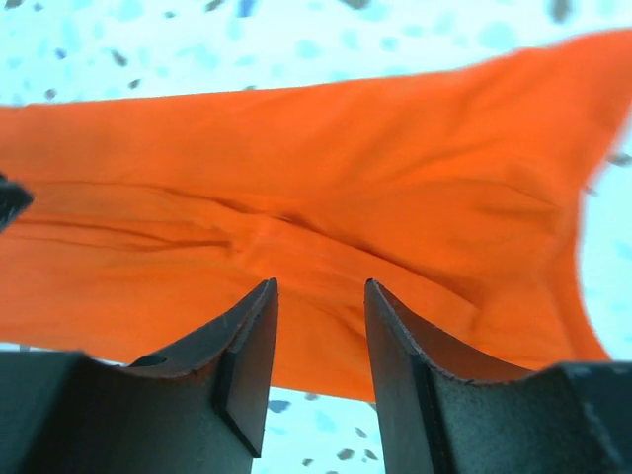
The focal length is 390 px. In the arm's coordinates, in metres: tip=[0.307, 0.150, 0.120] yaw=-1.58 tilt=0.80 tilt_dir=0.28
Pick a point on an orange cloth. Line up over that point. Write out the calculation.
Orange cloth: pixel (433, 185)
Spot straight below the gripper: (366, 254)
Gap right in the image ≈ 0.039 m
Gap up in the image ≈ 0.042 m
Image right, in the arm's axes = (cos(yaw), sin(yaw)) = (cos(-1.58), sin(-1.58)) = (-0.009, -1.000)
Image up, in the arm's axes = (-sin(yaw), cos(yaw)) = (1.000, -0.009)
Move = gap right * image right + gap up * image up = 0.039 * (-0.009, -1.000) + 0.042 * (1.000, -0.009) = (0.042, -0.039) m
Goal = tip + move = (0.307, 0.150) + (0.042, -0.039) = (0.349, 0.111) m
Length of the move = sqrt(0.042^2 + (-0.039)^2) = 0.057 m
Lined up before the move (within 0.02 m)? 0.057 >= 0.02, so no
